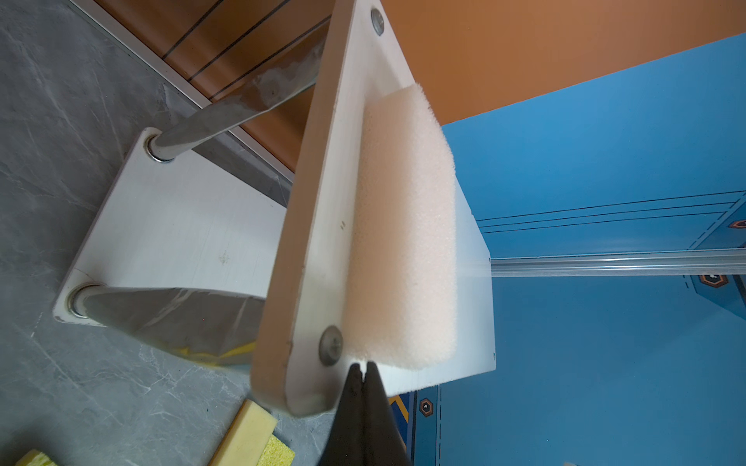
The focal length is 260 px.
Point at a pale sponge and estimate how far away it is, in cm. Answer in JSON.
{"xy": [400, 309], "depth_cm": 9.4}
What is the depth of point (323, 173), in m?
0.097
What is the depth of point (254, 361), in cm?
8.2
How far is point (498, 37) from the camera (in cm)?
29.8
